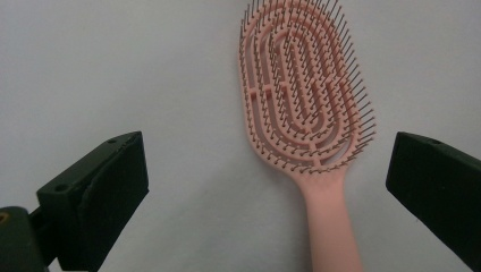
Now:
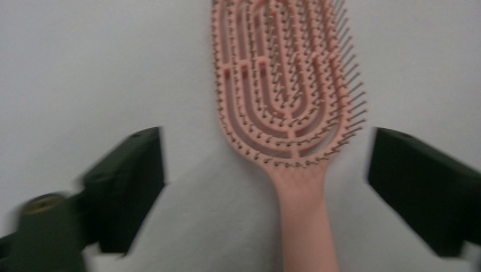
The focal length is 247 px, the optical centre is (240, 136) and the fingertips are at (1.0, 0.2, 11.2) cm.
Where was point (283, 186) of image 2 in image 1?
[308, 190]
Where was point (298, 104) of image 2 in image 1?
[317, 121]
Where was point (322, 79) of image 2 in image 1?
[336, 100]
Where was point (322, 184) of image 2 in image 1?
[342, 187]
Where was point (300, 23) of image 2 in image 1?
[314, 54]
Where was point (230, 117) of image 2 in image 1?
[258, 133]
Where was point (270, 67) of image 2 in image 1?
[291, 90]
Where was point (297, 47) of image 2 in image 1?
[313, 73]
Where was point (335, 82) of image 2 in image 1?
[346, 102]
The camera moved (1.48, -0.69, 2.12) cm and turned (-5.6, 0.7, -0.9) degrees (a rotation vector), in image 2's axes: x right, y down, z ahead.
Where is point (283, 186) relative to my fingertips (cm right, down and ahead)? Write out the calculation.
Match in image 1: (308, 190)
Lens distortion: small
Without the rotation = (308, 190) rotated by (5.6, -0.7, 0.9) degrees = (303, 166)
Parallax in x = 303 − 283 = 20 px
Pixels from centre = 303 − 240 = 63 px
Depth = (focal length × move right − pixels from centre × move ahead) / parallax = (247 × 1.48 − 63 × 2.12) / 20 = (365.56 − 133.56) / 20 = 232 / 20 = 11.6 cm
Right of the camera = (x − centre x) × depth / focal length = (283 − 240) × 11.6 / 247 = 2.0 cm
Down from the camera = (y − centre y) × depth / focal length = (186 − 136) × 11.6 / 247 = 2.3 cm
Offset = (right, down, depth) − fingertips = (2.0, 2.3, 11.6) − (1.0, 0.2, 11.2) = (1.0, 2.1, 0.4) cm
Is that point where the fingertips would close? no
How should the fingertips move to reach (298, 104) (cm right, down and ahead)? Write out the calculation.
Match in image 1: (317, 121)
Lens distortion: small
Without the rotation = (317, 121) rotated by (5.6, -0.7, 0.9) degrees = (315, 98)
Parallax in x = 315 − 298 = 17 px
Pixels from centre = 315 − 240 = 75 px
Depth = (focal length × move right − pixels from centre × move ahead) / parallax = (247 × 1.48 − 75 × 2.12) / 17 = (365.56 − 159) / 17 = 206.56 / 17 = 12.2 cm
Right of the camera = (x − centre x) × depth / focal length = (298 − 240) × 12.2 / 247 = 2.9 cm
Down from the camera = (y − centre y) × depth / focal length = (104 − 136) × 12.2 / 247 = -1.6 cm
Offset = (right, down, depth) − fingertips = (2.9, -1.6, 12.2) − (1.0, 0.2, 11.2) = (1.9, -1.8, 1.0) cm
Is that point where the fingertips would close? no
